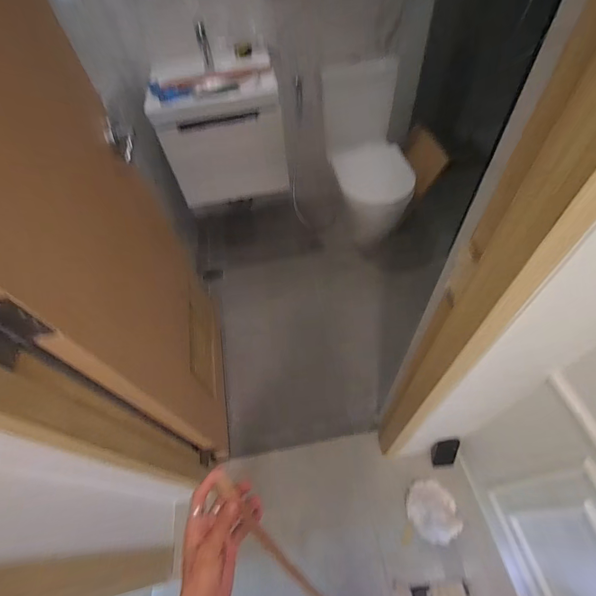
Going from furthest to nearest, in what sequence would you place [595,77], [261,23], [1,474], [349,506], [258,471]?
[261,23] > [258,471] > [349,506] > [1,474] > [595,77]

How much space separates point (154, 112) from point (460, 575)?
2089 millimetres

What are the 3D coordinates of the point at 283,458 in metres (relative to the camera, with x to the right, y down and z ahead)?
(-0.059, 0.661, 1.326)

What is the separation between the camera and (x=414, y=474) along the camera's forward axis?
119.1cm

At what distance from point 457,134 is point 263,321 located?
5.002 feet

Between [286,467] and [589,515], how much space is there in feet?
3.10

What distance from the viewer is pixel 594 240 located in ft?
1.86

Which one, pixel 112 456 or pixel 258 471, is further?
pixel 258 471

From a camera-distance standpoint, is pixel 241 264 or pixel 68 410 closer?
pixel 68 410

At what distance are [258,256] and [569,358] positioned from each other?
1626 mm

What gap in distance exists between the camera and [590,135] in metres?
0.25

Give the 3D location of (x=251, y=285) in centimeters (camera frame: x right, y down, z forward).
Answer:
(-29.2, -7.6, 202.1)

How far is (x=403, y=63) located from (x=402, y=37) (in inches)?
4.44

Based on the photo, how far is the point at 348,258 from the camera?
190.9 cm

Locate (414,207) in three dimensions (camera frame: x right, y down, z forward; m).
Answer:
(0.725, -0.561, 2.003)

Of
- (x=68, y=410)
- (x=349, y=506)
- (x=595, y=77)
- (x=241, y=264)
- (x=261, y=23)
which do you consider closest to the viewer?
(x=595, y=77)

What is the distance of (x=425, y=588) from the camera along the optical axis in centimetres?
104.5

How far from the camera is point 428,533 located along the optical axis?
44.01 inches

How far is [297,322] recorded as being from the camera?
2.01 meters

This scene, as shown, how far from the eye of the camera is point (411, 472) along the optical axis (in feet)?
3.91

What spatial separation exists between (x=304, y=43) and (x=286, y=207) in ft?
2.77

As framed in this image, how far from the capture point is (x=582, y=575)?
2.418ft

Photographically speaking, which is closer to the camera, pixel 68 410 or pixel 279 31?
pixel 68 410
